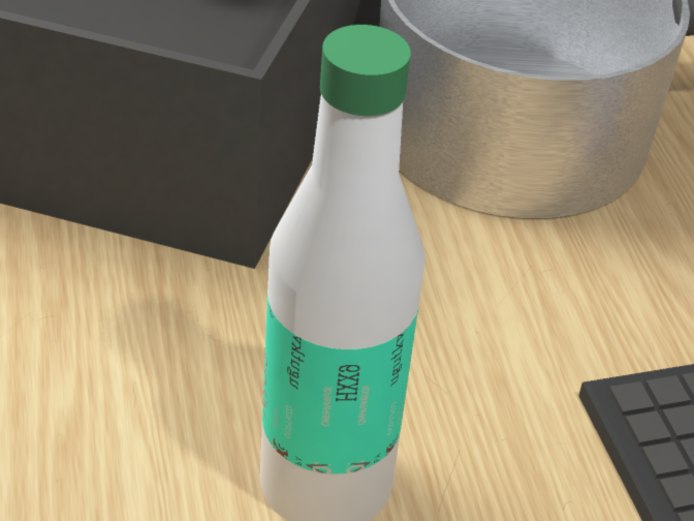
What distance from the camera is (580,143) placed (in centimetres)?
73.8

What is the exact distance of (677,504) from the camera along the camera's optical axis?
611mm

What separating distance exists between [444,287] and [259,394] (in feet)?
0.401

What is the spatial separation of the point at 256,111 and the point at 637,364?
22.8 cm

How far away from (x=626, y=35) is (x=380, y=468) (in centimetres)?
36.5

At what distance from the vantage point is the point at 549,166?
0.746 m

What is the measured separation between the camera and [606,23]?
847mm

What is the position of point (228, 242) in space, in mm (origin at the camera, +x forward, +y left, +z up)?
(721, 61, 9)

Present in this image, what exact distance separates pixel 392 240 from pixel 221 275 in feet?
0.745

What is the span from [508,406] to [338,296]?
7.26 inches

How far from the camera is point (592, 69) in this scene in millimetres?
871

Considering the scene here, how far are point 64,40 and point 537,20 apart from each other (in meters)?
0.329

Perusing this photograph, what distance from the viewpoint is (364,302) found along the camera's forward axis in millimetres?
516

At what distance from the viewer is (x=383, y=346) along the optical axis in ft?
1.760

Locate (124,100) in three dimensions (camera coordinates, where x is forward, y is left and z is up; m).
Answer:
(0.680, 0.108, 0.077)

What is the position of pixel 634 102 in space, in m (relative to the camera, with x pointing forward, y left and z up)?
(0.735, -0.152, 0.083)

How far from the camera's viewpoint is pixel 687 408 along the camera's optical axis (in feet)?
2.144

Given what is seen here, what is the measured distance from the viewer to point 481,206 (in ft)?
2.524
